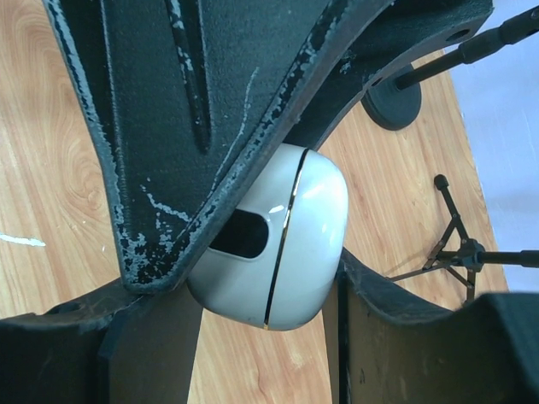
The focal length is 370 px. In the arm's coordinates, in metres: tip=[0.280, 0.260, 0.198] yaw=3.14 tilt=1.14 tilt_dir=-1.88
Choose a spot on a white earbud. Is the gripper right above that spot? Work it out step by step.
White earbud: at (261, 275)
Spot straight below the gripper: (148, 251)
Offset right in the image ~ -0.027 m, ignoring height (the point only appears right of the landing spot because of the viewpoint)
Offset up in the image ~ -0.011 m
Image right, in the arm's axes = (cos(yaw), sin(yaw)) = (cos(3.14), sin(3.14)) = (-1.000, 0.002)
Image up, in the arm's axes = (-sin(yaw), cos(yaw)) = (-0.002, -1.000)
Move = offset right * image right + offset up * image up = -0.027 * (-1.000, 0.002) + (-0.011) * (-0.002, -1.000) = (0.027, 0.011) m
Target = tip + move = (0.280, 0.260) + (0.027, 0.011) = (0.307, 0.271) m
Length of the move = sqrt(0.027**2 + 0.011**2) = 0.029 m
Lined up (within 0.02 m)? 0.029 >= 0.02, so no
